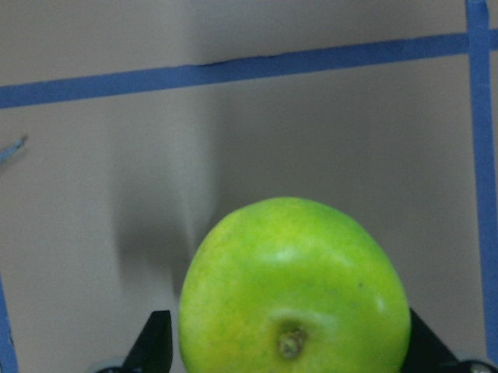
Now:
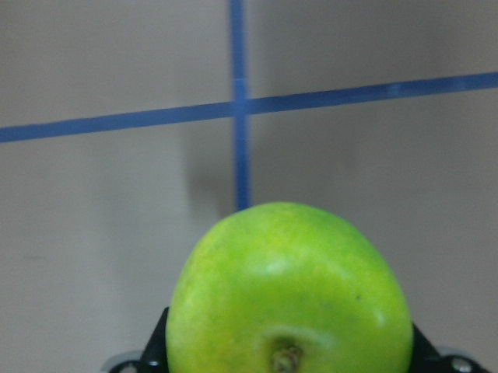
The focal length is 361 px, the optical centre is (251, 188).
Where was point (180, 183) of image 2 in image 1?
out of view
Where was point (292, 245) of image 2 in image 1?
moved
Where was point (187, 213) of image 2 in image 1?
out of view
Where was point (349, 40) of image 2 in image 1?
out of view
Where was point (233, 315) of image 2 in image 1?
moved
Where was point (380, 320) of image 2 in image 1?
moved
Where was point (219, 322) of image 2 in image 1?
moved
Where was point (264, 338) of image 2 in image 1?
moved
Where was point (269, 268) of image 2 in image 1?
moved
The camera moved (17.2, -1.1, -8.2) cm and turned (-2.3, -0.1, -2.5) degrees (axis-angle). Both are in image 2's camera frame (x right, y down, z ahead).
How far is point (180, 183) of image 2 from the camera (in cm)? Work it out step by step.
In image 1: out of view, so can't triangulate
Estimated depth ≈ 24.9 cm
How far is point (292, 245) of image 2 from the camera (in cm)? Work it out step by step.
In image 1: it moved, so can't triangulate
Estimated depth ≈ 13.0 cm
